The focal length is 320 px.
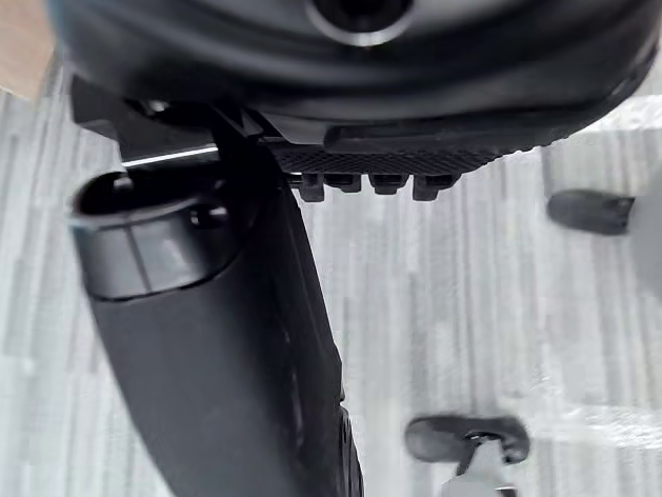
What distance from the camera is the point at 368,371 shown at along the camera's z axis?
1.874 feet

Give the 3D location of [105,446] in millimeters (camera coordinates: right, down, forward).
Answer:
(-488, 431, 696)

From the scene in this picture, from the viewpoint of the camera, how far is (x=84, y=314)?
0.775 m

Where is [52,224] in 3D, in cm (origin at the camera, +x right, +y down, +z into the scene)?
(-73.7, -6.2, 86.0)

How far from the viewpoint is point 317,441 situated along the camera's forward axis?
0.063 metres

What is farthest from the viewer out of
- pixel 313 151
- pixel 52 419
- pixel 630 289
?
pixel 52 419

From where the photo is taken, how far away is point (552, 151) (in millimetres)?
548

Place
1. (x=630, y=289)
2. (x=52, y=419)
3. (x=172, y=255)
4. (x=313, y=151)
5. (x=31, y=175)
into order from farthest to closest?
(x=31, y=175) > (x=52, y=419) > (x=630, y=289) > (x=313, y=151) > (x=172, y=255)

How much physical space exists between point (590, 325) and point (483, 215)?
0.785 ft

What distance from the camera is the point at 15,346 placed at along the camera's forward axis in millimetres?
827

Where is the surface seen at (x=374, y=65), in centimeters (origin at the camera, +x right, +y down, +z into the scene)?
(0.6, -2.6, 4.6)

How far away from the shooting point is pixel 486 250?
551 mm

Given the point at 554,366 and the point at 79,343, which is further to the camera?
the point at 79,343

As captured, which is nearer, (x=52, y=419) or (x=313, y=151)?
(x=313, y=151)

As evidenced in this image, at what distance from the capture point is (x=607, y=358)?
477 millimetres

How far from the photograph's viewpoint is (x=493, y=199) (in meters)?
0.562

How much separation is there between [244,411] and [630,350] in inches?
25.52

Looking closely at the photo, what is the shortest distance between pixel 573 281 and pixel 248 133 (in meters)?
0.614

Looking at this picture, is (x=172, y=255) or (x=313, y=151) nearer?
(x=172, y=255)

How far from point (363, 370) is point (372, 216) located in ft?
0.943

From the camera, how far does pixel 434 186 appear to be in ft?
0.341

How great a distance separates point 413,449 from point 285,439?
0.582m

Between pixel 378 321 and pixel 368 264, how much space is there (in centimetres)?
10.7
